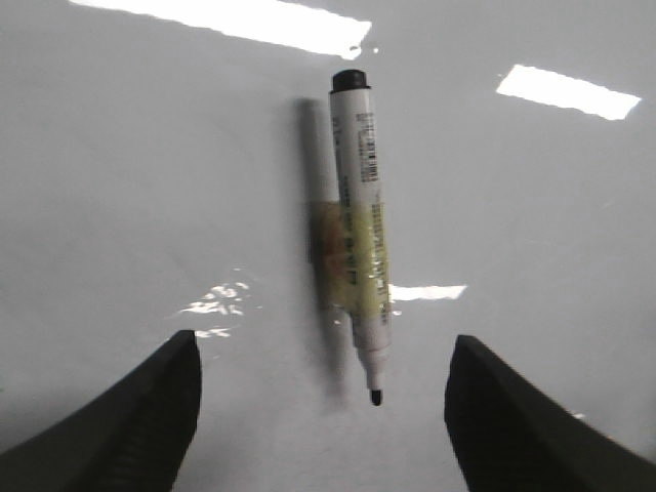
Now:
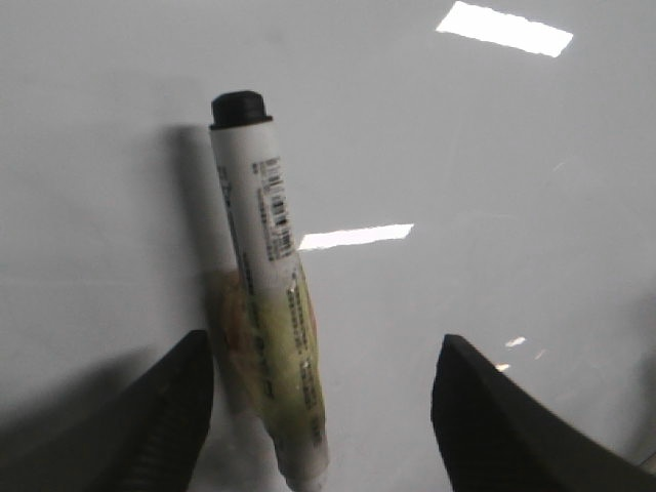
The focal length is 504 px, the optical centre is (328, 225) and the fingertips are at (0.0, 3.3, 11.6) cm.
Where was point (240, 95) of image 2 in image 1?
[351, 71]
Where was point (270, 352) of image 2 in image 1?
[356, 248]
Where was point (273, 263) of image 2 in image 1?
[364, 184]
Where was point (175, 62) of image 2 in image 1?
[307, 56]
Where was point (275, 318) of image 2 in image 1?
[362, 224]
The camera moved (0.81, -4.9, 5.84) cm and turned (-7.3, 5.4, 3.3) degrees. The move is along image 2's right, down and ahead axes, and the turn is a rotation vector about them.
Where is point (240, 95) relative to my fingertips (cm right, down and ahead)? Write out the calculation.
Match in image 1: (351, 71)
Lens distortion: small
With the camera's turn undone = (351, 71) rotated by (7.3, -5.4, -3.3) degrees = (292, -2)
Shift in y = -2 - 95 = -97 px
Pixels from centre = -2 - 225 = -227 px
Depth = (focal length × move down - pixels from centre × move ahead) / shift = (504 × (-4.9) - (-227) × 5.84) / (-97) = (-2469.6 - (-1325.68)) / (-97) = -1143.92 / (-97) = 11.8 cm
Right of the camera = (x - centre x) × depth / focal length = (240 - 328) × 11.8 / 504 = -2.1 cm
Down from the camera = (y - centre y) × depth / focal length = (95 - 225) × 11.8 / 504 = -3.0 cm
Offset = (right, down, depth) - fingertips = (-2.1, -3.0, 11.8) - (0.0, 3.3, 11.6) = (-2.1, -6.3, 0.2) cm
Between the fingers? no
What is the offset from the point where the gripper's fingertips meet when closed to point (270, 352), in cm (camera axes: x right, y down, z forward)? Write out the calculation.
Match in image 1: (356, 248)
Lens distortion: small
With the camera's turn undone = (356, 248) rotated by (7.3, -5.4, -3.3) degrees = (308, 183)
Shift in y = 183 - 352 = -169 px
Pixels from centre = 183 - 225 = -42 px
Depth = (focal length × move down - pixels from centre × move ahead) / shift = (504 × (-4.9) - (-42) × 5.84) / (-169) = (-2469.6 - (-245.28)) / (-169) = -2224.32 / (-169) = 13.2 cm
Right of the camera = (x - centre x) × depth / focal length = (270 - 328) × 13.2 / 504 = -1.5 cm
Down from the camera = (y - centre y) × depth / focal length = (352 - 225) × 13.2 / 504 = 3.3 cm
Offset = (right, down, depth) - fingertips = (-1.5, 3.3, 13.2) - (0.0, 3.3, 11.6) = (-1.5, 0.0, 1.6) cm
Between the fingers? maybe
